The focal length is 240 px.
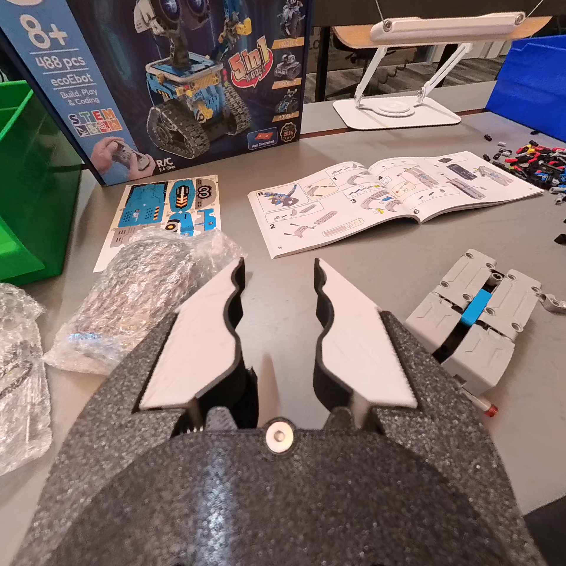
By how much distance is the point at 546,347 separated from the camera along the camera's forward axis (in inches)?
7.28

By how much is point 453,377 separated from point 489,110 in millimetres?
626

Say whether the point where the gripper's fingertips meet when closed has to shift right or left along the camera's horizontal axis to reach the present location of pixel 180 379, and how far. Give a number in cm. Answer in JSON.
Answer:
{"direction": "left", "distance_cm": 2.9}

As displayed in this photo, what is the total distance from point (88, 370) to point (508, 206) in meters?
0.466

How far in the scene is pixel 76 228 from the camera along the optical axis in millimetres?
285

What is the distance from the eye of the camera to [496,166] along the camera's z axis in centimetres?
34.8

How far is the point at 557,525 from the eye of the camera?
0.384 ft

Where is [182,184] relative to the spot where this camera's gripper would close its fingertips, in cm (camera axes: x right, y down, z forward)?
(-14.4, -12.7, 18.9)

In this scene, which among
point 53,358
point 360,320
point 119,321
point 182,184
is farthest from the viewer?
point 182,184

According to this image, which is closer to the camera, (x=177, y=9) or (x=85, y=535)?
(x=85, y=535)

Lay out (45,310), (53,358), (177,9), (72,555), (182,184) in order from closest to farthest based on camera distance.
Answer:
1. (72,555)
2. (53,358)
3. (45,310)
4. (177,9)
5. (182,184)

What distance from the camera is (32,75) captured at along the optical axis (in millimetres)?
237

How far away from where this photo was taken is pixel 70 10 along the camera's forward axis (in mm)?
218

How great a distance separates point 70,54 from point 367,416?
0.393 metres

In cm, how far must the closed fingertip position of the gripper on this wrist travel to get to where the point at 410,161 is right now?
30.9

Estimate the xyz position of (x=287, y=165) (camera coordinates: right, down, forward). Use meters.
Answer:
(0.008, -0.184, 0.371)

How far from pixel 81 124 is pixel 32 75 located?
0.158ft

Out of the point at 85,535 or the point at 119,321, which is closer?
the point at 85,535

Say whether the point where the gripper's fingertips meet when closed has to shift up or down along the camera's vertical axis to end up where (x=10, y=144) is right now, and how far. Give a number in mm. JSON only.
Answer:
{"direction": "up", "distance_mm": 110}

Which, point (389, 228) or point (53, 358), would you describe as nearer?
point (53, 358)

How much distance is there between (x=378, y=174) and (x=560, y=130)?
35.0 centimetres

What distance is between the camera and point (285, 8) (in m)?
0.282

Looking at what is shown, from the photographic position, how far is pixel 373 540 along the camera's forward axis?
39 mm

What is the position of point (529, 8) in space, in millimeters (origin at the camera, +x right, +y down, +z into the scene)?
(351, -392, 339)

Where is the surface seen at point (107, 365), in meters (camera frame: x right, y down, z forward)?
(-0.120, 0.057, 0.162)

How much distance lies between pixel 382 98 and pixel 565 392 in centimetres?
61.3

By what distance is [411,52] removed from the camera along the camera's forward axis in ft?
8.144
